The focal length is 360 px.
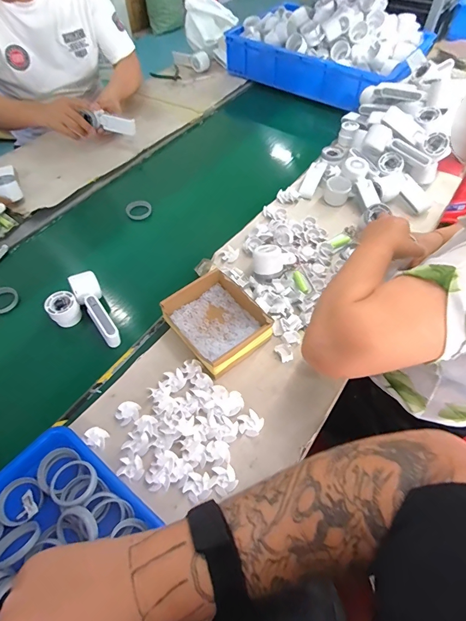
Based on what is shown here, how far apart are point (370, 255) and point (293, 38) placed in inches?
44.01

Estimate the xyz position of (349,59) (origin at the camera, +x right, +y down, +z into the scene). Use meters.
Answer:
(0.391, -0.841, 1.203)

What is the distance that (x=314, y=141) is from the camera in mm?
1355

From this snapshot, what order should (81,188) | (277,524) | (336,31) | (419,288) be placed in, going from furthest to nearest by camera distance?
1. (336,31)
2. (81,188)
3. (419,288)
4. (277,524)

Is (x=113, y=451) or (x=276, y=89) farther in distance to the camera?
(x=276, y=89)

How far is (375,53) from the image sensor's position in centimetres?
120.3

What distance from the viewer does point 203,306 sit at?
27.83 inches

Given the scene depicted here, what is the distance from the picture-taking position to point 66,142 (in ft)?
3.558

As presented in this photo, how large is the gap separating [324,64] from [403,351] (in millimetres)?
1142

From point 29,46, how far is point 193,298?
1.097 meters

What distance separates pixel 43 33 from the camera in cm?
113.9

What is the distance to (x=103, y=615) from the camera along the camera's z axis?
0.220 metres

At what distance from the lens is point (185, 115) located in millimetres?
1175

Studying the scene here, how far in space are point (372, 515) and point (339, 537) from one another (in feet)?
0.087

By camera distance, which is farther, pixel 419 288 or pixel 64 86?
pixel 64 86

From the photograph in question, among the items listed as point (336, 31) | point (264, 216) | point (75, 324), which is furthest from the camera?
point (336, 31)

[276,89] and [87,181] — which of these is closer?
[87,181]

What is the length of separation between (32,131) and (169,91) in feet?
1.769

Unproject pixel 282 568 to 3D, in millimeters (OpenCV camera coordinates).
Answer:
(33, 169, 235)

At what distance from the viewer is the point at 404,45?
4.032ft

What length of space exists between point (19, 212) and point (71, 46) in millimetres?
696

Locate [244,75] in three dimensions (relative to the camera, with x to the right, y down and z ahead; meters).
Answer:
(0.042, -0.891, 1.357)

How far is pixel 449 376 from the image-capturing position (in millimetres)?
546
